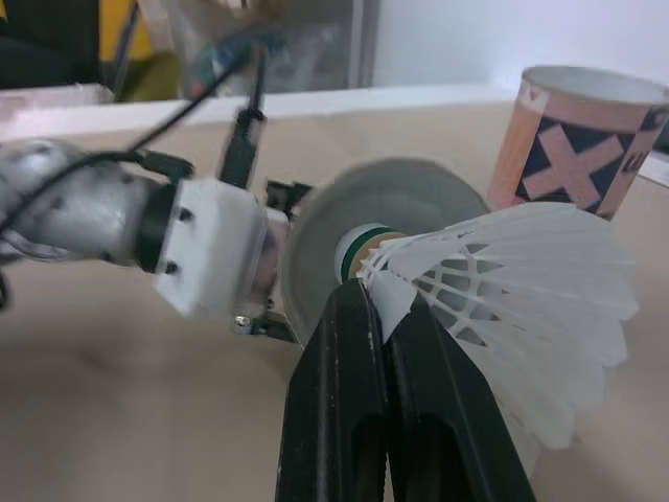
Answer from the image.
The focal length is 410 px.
* **closer to viewer pixel (x=46, y=156) vs pixel (x=330, y=271):** pixel (x=330, y=271)
* **pixel (x=408, y=294) or pixel (x=416, y=208) in front:** pixel (x=408, y=294)
* **pixel (x=209, y=254) ↔ pixel (x=408, y=294) distance:** 8.4cm
* **distance camera to pixel (x=442, y=202):** 12.9cm
